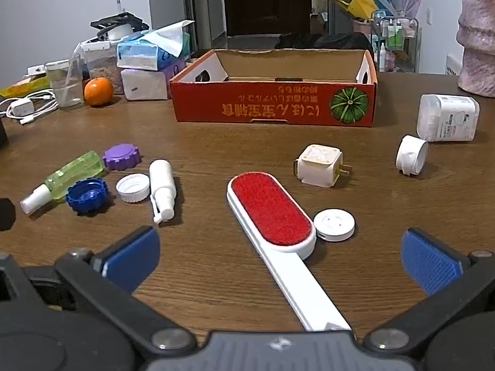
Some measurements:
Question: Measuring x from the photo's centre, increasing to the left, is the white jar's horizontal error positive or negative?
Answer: Negative

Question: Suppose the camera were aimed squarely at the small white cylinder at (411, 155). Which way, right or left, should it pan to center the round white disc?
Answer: Left

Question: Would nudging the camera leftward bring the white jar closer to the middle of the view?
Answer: No

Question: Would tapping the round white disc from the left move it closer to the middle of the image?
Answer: No

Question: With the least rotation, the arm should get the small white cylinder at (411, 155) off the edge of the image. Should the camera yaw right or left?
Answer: Left

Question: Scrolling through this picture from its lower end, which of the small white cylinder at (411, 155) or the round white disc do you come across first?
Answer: The round white disc

